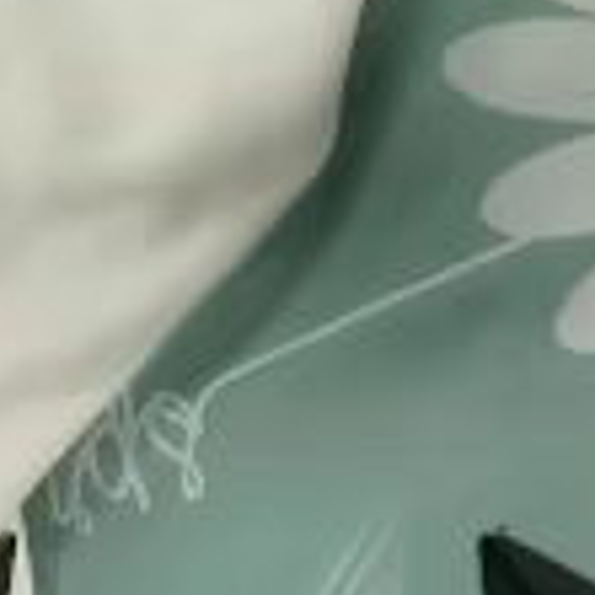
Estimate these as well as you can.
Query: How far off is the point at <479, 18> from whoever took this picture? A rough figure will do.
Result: Close to 18cm.
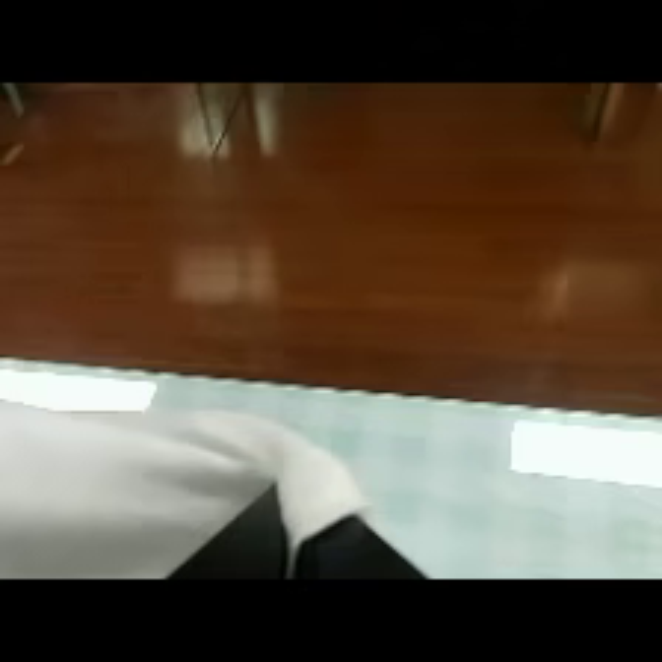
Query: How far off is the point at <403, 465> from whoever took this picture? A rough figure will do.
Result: Close to 79cm.
